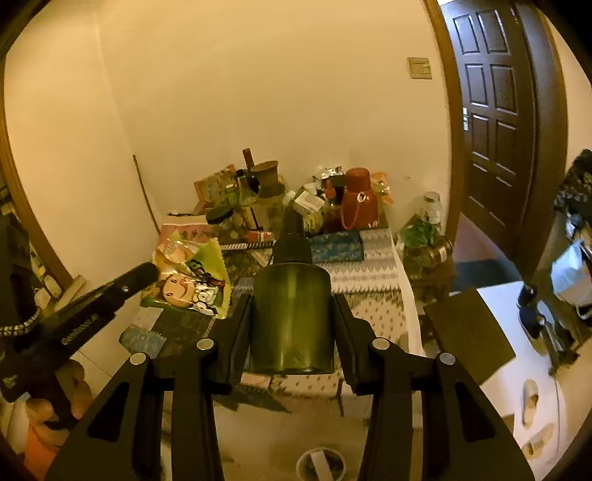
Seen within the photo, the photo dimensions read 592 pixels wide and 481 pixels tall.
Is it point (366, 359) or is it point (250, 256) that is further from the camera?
point (250, 256)

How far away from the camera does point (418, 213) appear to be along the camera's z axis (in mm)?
854

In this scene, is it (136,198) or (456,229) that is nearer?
(456,229)

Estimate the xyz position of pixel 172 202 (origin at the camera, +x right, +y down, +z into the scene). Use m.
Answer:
(-0.609, -0.220, 1.066)

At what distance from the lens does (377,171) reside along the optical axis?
79.8cm

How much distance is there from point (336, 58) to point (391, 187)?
538 mm

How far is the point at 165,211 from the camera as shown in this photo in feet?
3.635

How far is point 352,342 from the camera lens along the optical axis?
76 mm

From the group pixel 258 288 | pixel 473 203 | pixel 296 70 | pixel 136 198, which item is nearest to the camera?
pixel 258 288

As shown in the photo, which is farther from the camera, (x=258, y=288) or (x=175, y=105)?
(x=175, y=105)

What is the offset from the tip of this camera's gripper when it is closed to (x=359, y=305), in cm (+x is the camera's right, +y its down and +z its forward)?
(14.4, 8.9, 31.4)

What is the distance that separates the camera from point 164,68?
2.113 ft

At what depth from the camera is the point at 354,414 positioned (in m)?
0.392

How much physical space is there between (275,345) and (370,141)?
2.718 ft

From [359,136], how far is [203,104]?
0.627 metres

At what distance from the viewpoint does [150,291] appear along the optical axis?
163 millimetres

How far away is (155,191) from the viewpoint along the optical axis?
3.417ft

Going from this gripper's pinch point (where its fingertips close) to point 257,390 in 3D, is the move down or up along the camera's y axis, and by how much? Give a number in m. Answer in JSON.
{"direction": "down", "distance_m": 0.232}

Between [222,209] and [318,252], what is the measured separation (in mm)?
318

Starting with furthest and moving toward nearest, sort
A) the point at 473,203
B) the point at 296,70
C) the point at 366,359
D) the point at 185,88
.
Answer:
the point at 473,203
the point at 185,88
the point at 296,70
the point at 366,359

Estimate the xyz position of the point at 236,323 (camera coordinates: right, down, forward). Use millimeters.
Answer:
(-21, 32, 88)

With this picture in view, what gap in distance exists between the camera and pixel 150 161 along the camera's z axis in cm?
94.1

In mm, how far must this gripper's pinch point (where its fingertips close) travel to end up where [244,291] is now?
462

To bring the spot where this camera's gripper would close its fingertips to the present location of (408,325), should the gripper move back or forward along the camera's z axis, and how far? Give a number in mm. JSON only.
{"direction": "forward", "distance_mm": 238}

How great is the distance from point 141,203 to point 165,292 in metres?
1.156

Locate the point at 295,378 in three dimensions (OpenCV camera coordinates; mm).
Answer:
(11, 232, 345)

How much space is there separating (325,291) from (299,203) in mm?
644
